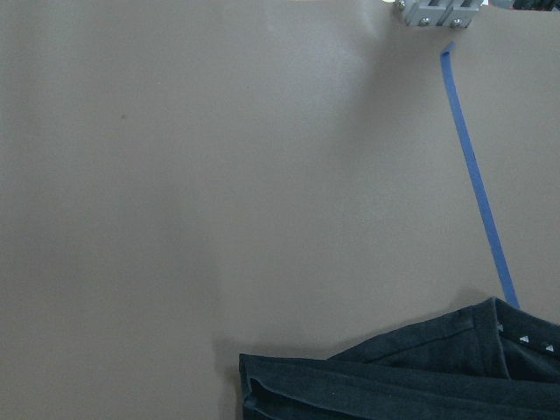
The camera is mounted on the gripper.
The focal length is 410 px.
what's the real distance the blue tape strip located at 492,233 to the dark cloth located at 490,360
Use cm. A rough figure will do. 10 cm
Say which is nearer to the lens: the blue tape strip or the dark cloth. The dark cloth is closest.
